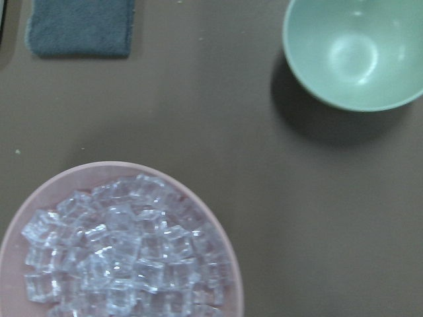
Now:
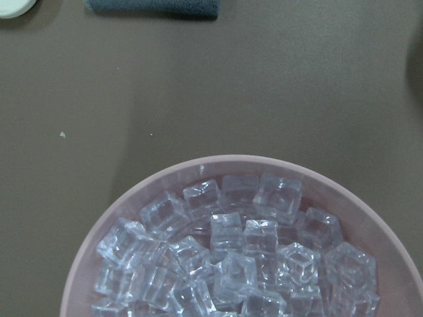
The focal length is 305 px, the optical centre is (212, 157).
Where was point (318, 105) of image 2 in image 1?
[206, 120]
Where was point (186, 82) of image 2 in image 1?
[107, 106]
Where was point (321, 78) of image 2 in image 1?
[207, 99]
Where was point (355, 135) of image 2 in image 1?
[234, 141]
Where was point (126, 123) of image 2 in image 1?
[64, 141]
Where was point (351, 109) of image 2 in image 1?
[230, 121]
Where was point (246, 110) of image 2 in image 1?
[152, 126]
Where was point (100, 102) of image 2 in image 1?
[44, 126]
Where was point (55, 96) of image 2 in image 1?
[10, 123]
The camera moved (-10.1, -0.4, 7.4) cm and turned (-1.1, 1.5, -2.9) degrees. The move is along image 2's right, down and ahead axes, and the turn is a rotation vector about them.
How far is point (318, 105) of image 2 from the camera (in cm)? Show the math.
Match in image 1: (206, 120)
Lens distortion: small
Without the rotation = (206, 120) rotated by (1.1, -1.5, 2.9) degrees = (200, 114)
Shift in x = 200 - 318 = -118 px
Pixels from centre = 200 - 212 = -12 px
Depth = (focal length * move right - pixels from centre * move ahead) / shift = (305 * (-10.1) - (-12) * 7.4) / (-118) = (-3080.5 - (-88.8)) / (-118) = -2991.7 / (-118) = 25.4 cm
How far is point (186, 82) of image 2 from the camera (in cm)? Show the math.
Match in image 1: (107, 106)
Lens distortion: small
Without the rotation = (107, 106) rotated by (1.1, -1.5, 2.9) degrees = (101, 94)
Shift in x = 101 - 186 = -85 px
Pixels from centre = 101 - 212 = -111 px
Depth = (focal length * move right - pixels from centre * move ahead) / shift = (305 * (-10.1) - (-111) * 7.4) / (-85) = (-3080.5 - (-821.4)) / (-85) = -2259.1 / (-85) = 26.6 cm
